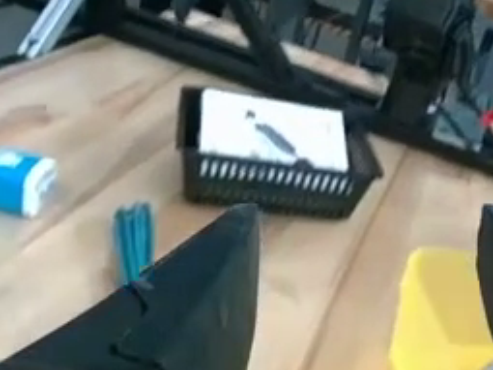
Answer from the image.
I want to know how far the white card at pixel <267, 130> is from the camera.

~49.3 centimetres

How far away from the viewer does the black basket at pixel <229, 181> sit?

~45.9 centimetres

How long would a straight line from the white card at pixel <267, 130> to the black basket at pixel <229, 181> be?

~5.6 centimetres

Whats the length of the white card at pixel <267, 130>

~11.3 centimetres

